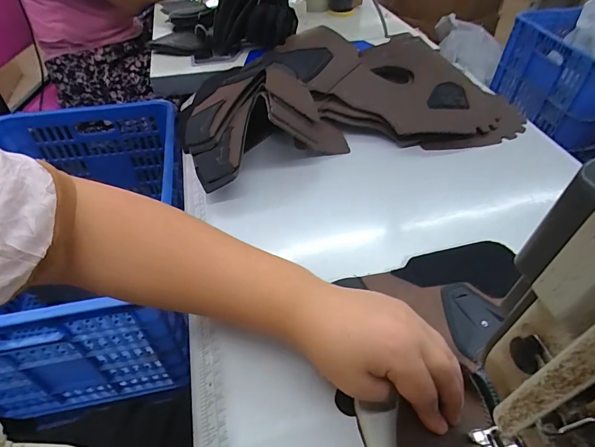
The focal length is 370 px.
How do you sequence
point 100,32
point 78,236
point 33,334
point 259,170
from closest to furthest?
1. point 78,236
2. point 259,170
3. point 33,334
4. point 100,32

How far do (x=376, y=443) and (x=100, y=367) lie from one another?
1.710 feet

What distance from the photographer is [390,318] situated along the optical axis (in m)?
0.26

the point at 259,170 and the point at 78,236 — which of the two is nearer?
the point at 78,236

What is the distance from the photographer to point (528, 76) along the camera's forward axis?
44.58 inches

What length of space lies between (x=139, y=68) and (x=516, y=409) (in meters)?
1.07

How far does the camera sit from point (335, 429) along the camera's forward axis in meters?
0.28

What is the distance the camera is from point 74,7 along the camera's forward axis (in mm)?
866

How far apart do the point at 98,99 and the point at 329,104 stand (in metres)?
0.73

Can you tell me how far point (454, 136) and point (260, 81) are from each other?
0.27 m

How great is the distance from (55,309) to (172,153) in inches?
16.42

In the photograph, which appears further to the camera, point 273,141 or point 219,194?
point 273,141

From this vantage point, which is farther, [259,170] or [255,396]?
[259,170]

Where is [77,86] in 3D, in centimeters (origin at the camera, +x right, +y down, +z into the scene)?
(-56.7, -35.3, 96.5)

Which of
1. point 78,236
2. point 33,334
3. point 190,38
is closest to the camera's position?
point 78,236

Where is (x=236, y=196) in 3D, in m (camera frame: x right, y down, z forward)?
(-0.072, -0.032, 0.445)

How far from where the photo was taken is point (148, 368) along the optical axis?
0.68 m

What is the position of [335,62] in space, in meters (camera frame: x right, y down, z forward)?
(0.058, -0.245, 0.570)

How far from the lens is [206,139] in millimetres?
459

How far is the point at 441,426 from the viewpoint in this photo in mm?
263

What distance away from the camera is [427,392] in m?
0.25

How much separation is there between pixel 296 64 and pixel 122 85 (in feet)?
1.96

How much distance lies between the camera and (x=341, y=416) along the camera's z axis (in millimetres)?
285
